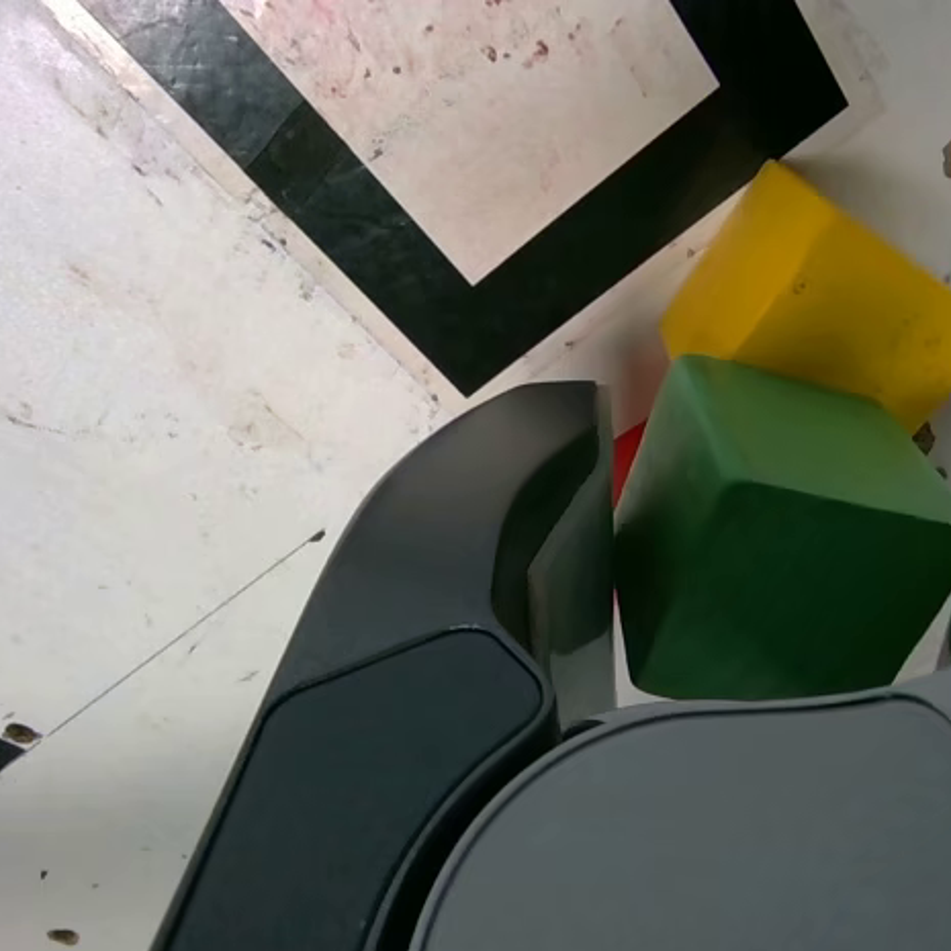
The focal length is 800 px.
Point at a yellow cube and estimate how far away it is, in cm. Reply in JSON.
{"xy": [800, 295], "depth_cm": 12.4}
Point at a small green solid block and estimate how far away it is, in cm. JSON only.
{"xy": [790, 540], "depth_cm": 9.9}
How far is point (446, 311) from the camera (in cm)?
16.0
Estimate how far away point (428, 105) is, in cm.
13.9
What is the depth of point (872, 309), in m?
0.13
